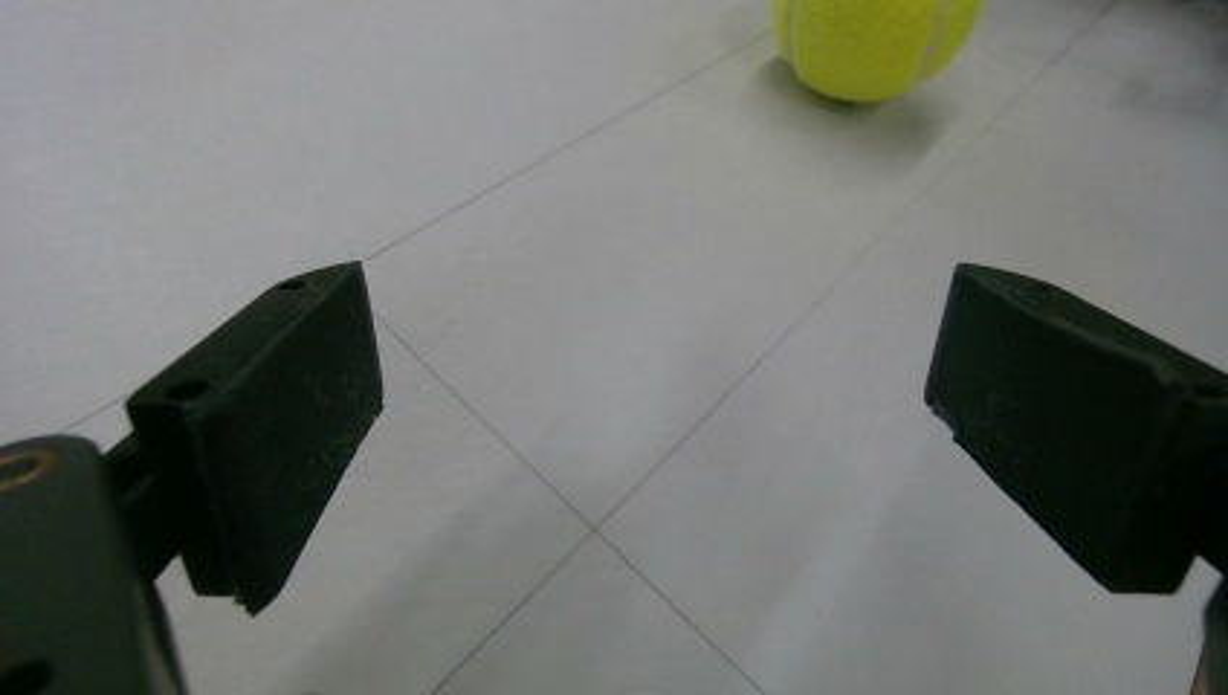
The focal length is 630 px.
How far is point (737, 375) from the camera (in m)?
0.153
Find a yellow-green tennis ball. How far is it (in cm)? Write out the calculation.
Pixel: (864, 47)
Endpoints: (780, 50), (957, 50)
Size in the image = 957 - 780 = 177 px
Physical size ≈ 5.6 cm
Depth = focal length × physical size / size in the image = 630 × 5.6 / 177 = 19.9 cm
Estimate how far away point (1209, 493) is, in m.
0.061
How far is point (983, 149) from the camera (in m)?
0.224
